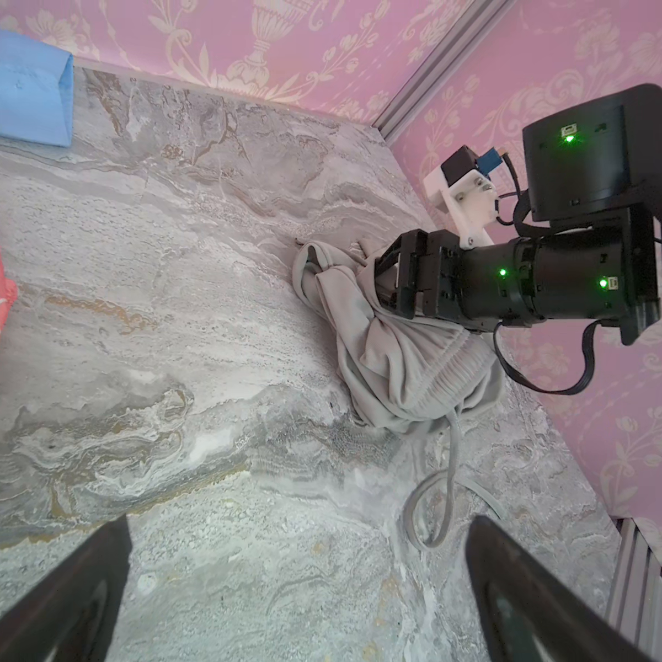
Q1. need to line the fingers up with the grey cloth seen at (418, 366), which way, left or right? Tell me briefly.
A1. Right, as far as I can tell.

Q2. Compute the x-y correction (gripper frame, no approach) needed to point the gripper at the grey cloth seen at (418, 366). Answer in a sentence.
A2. Move the gripper 0.107 meters to the right and 0.087 meters down.

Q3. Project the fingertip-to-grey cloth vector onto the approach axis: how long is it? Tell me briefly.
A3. Close to 0.210 meters.

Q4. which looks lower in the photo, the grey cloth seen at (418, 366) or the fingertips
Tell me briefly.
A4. In the photo, the fingertips appear lower than the grey cloth seen at (418, 366).

